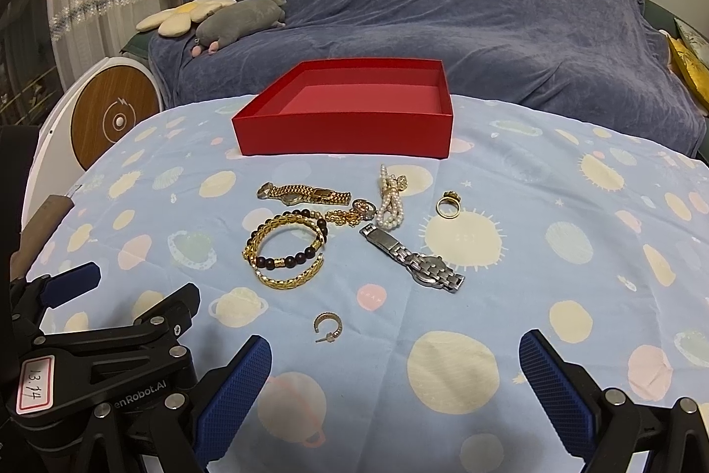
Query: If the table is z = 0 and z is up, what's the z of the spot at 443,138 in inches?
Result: Around 0.8 inches
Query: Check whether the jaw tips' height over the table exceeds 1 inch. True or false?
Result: True
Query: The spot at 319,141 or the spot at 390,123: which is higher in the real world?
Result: The spot at 390,123
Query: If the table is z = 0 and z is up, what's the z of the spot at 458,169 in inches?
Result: Around 0.0 inches
